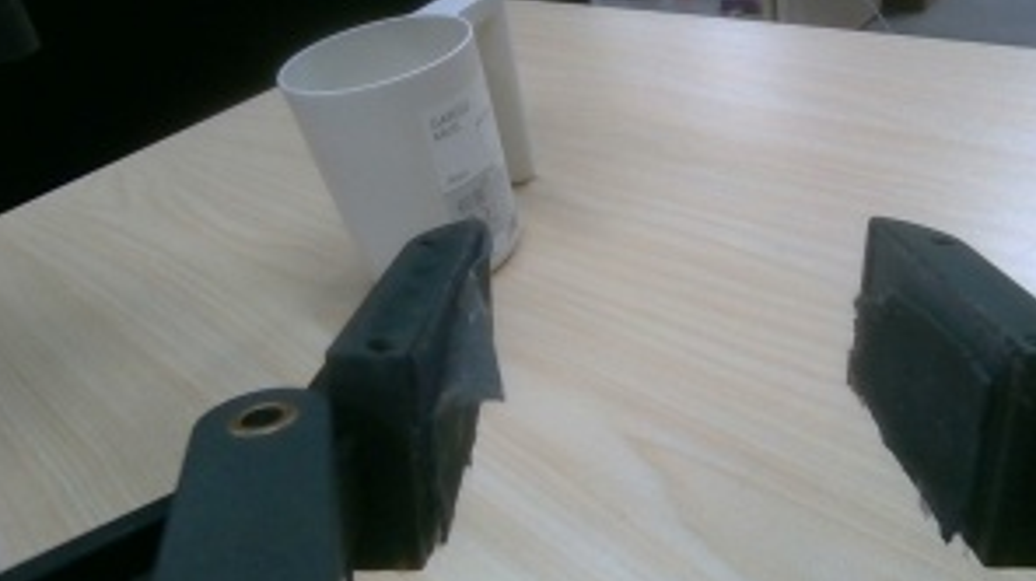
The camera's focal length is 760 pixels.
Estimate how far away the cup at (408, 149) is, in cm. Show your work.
Physical size ≈ 6.7 cm
Edges: (321, 170), (495, 130)
Size in pixels = √((495 − 321)² + (170 − 130)²) = 179 px
Depth = focal length × physical size ÷ size in pixels = 760 × 6.7 ÷ 179 = 28.4 cm
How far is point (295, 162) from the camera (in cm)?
44.9
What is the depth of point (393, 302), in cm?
8.1
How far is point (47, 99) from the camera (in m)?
0.780
